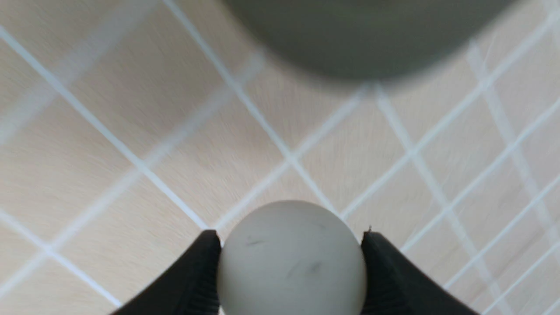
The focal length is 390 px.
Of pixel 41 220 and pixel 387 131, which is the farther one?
pixel 387 131

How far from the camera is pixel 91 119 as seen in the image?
0.473 feet

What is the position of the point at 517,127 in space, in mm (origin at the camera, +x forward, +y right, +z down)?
(208, 124, -19)

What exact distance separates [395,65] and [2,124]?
155mm

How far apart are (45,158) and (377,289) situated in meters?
0.123

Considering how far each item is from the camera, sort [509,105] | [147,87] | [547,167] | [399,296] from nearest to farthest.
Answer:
[399,296]
[147,87]
[509,105]
[547,167]

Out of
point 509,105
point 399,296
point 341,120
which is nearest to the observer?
point 399,296

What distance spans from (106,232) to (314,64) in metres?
0.108

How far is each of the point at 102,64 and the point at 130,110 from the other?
0.018 meters

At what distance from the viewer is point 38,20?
0.425ft

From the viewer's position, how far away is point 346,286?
9.4cm

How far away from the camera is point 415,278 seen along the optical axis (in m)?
0.089

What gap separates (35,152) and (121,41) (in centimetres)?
5.0

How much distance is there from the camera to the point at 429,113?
18.9cm

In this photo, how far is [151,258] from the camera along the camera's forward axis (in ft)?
0.549

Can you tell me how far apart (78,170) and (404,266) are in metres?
0.120

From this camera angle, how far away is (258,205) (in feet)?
0.575

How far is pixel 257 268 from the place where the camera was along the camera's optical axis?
0.091 meters

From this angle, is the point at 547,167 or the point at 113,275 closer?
the point at 113,275

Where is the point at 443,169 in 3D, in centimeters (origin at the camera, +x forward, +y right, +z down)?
(20.1, 8.2, 0.3)

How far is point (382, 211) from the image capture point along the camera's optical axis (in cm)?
19.7

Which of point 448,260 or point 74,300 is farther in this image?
point 448,260

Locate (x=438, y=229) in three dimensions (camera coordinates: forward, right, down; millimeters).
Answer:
(211, 83, 36)
